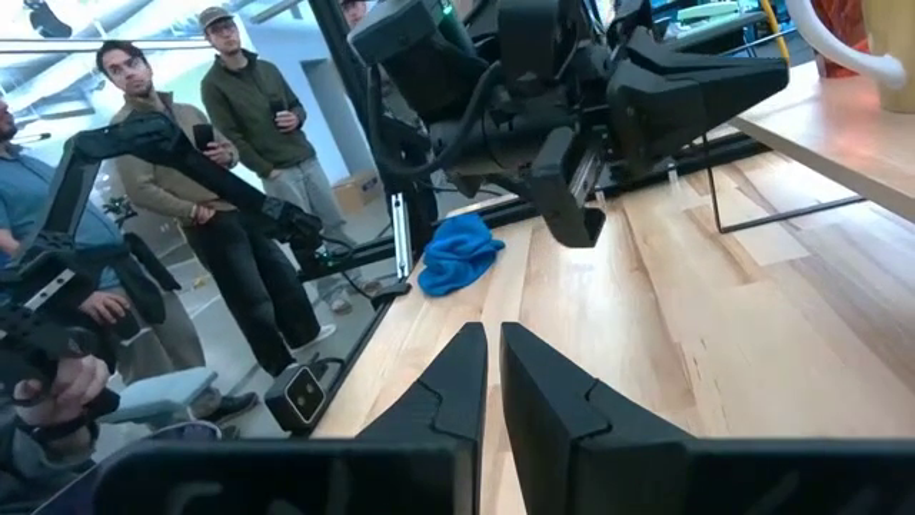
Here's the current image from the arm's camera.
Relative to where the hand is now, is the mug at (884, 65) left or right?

right

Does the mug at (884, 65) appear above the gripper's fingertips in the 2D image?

yes

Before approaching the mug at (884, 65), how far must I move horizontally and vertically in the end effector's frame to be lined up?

20.7cm right, then 6.7cm up

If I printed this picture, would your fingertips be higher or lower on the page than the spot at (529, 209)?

lower

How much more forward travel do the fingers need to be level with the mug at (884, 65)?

15.8cm

